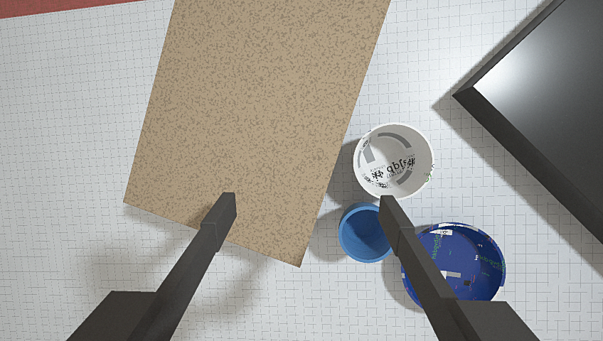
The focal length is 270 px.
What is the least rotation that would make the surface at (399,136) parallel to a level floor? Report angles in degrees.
Approx. 73 deg.

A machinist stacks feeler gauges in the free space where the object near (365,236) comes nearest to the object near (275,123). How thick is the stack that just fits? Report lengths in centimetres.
Approx. 2 centimeters.

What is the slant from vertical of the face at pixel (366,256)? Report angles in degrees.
Approx. 2 deg.

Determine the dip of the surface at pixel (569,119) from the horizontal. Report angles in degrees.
Approx. 0 deg.

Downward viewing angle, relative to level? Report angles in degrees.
Approx. 82 deg.

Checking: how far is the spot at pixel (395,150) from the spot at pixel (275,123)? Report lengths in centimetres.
Approx. 14 centimeters.

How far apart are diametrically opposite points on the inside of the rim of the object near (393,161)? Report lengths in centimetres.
Approx. 6 centimeters.

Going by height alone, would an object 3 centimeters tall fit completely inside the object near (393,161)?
Yes.

